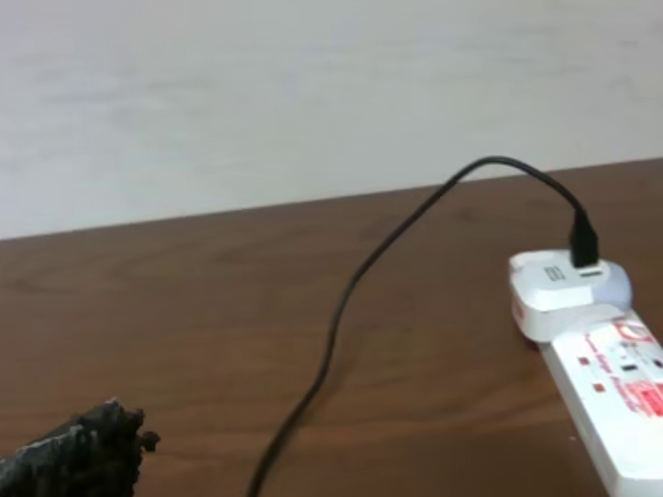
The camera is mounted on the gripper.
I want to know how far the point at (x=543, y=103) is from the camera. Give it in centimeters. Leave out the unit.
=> 57.9
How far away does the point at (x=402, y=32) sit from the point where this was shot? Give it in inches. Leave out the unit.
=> 21.8
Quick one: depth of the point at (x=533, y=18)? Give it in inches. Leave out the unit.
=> 21.3
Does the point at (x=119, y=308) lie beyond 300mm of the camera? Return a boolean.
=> true
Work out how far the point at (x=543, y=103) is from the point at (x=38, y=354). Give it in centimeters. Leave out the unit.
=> 51.4
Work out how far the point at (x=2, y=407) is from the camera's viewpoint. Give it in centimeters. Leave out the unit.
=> 41.6
